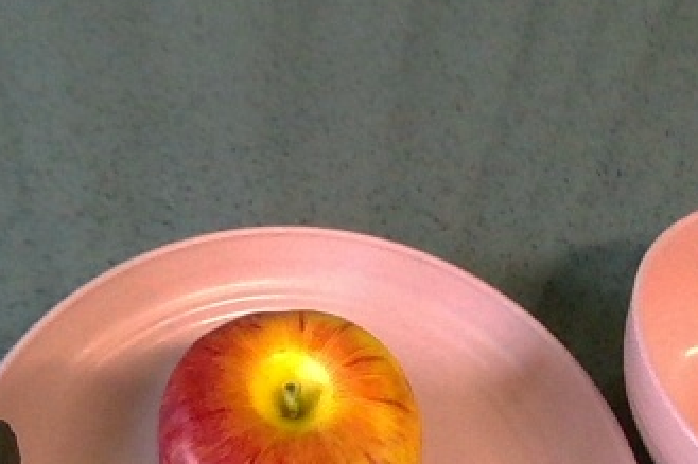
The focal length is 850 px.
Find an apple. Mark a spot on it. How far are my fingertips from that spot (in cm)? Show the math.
Where the fingertips would meet: pixel (360, 434), depth ≈ 10.2 cm
Apple: pixel (289, 412), depth ≈ 20.7 cm
Forward = object depth - fingertip depth = 20.7 - 10.2 = 10.5 cm
Right of the fingertips ≈ -0.8 cm
Down from the fingertips ≈ 1.7 cm
Straight-line distance = √(forward² + right² + down²) = √(10.5² + (-0.8)² + 1.7²) = 10.7 cm
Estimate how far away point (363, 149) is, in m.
0.383
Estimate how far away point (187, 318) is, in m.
0.292
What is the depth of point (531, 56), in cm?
44.5
